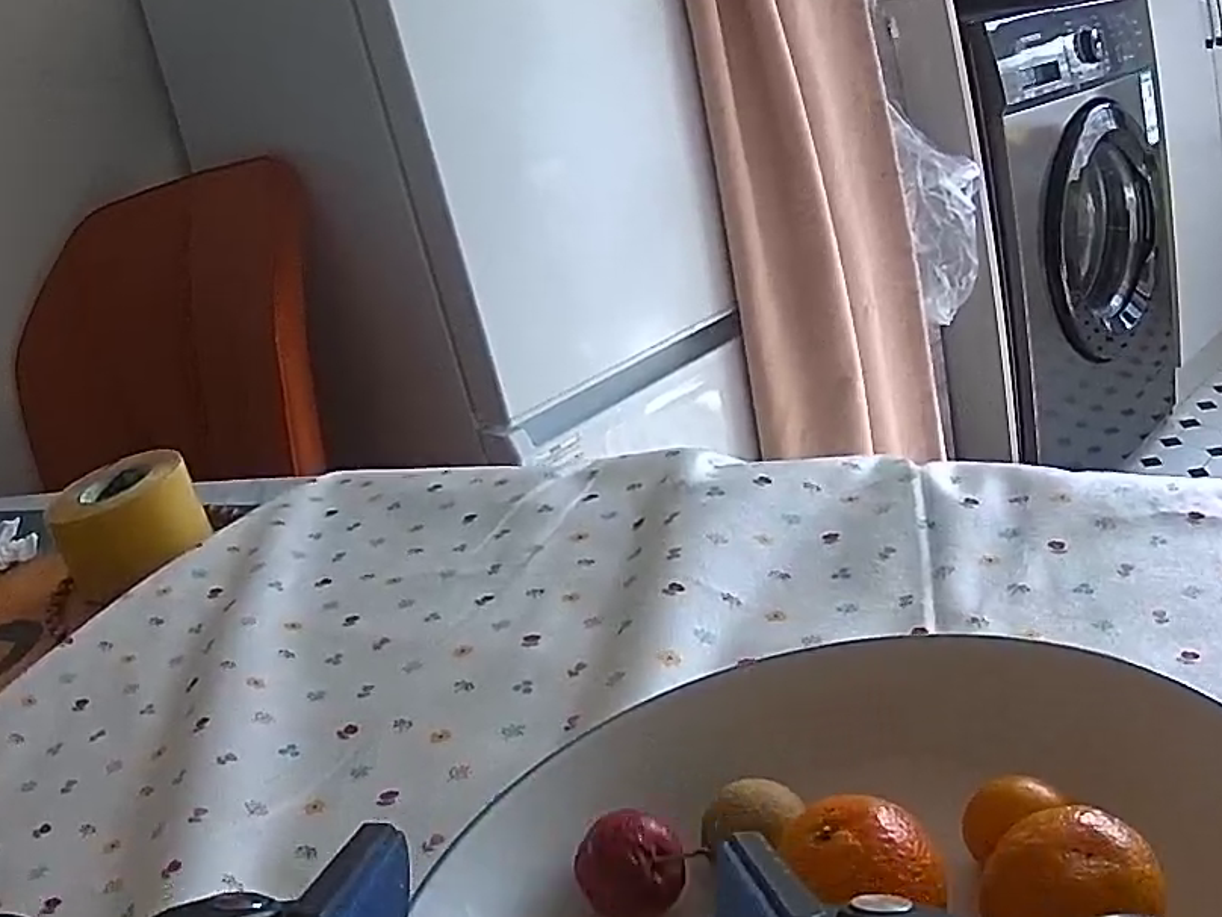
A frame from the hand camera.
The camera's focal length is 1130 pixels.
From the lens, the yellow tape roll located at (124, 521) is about twenty-one inches away.
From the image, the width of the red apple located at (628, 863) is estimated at one inch.
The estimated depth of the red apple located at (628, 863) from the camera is ten inches.
